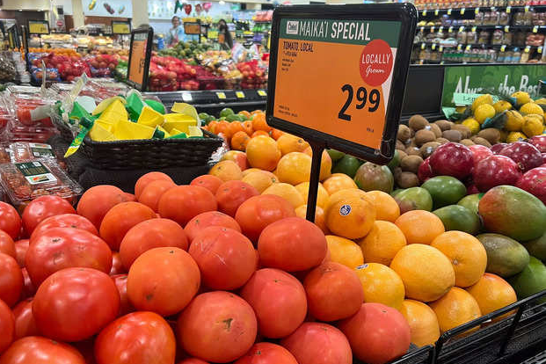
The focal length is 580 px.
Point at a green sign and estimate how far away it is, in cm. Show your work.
Pixel: (491, 80)
Edges: (443, 85), (545, 75)
Apparent size = √((545 − 443)² + (85 − 75)²) = 102 px
Actual size ≈ 31.6 cm
Distance = focal length × actual size ÷ apparent size = 580 × 31.6 ÷ 102 = 179.7 cm
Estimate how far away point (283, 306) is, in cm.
59.3
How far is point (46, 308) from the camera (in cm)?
52.7
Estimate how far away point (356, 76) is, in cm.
64.7
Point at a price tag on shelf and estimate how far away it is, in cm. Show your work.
Pixel: (342, 87)
Edges: (338, 6), (342, 150)
Apparent size = √((342 − 338)² + (150 − 6)²) = 144 px
Actual size ≈ 16.7 cm
Distance = focal length × actual size ÷ apparent size = 580 × 16.7 ÷ 144 = 67.3 cm
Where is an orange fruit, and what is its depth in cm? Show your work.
Pixel: (423, 272)
Edges: (399, 251), (447, 292)
Apparent size = √((447 − 399)² + (292 − 251)²) = 63 px
Actual size ≈ 8.3 cm
Distance = focal length × actual size ÷ apparent size = 580 × 8.3 ÷ 63 = 76.4 cm
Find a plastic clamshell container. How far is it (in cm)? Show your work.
Pixel: (37, 182)
Edges: (1, 178), (81, 187)
Apparent size = √((81 − 1)² + (187 − 178)²) = 81 px
Actual size ≈ 14.3 cm
Distance = focal length × actual size ÷ apparent size = 580 × 14.3 ÷ 81 = 102.4 cm
